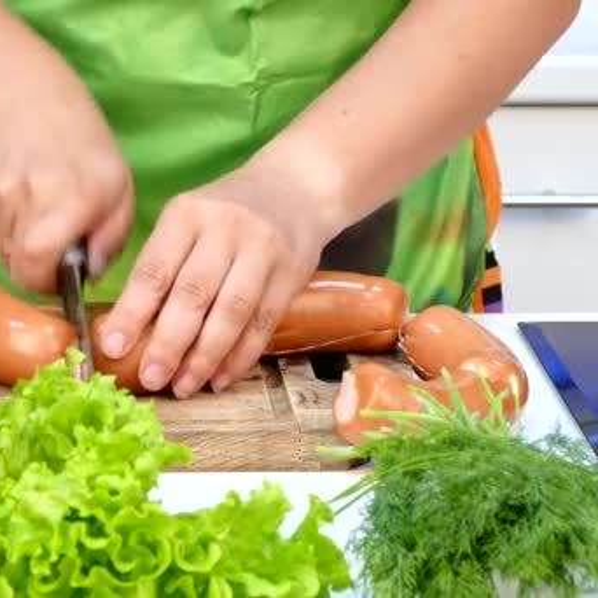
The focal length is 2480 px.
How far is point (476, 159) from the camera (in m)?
1.550
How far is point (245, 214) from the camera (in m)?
1.301
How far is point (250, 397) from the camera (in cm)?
133.8
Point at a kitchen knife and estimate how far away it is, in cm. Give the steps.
Location: (77, 301)
Edges: (70, 247), (86, 378)
Size in pixels = √((86 − 70)² + (378 − 247)²) = 132 px
True size ≈ 7.1 cm
Depth = focal length × true size / size in pixels = 2480 × 7.1 / 132 = 133.4 cm
